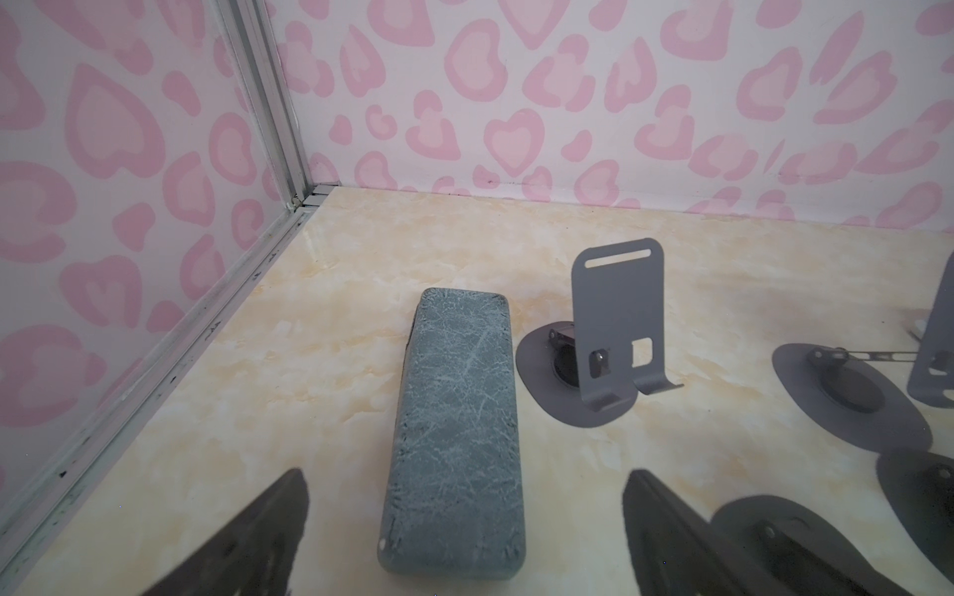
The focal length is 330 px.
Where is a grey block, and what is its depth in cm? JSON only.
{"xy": [452, 520], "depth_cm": 15.0}
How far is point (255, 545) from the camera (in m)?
0.070
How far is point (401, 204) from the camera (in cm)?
40.9
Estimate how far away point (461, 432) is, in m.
0.177
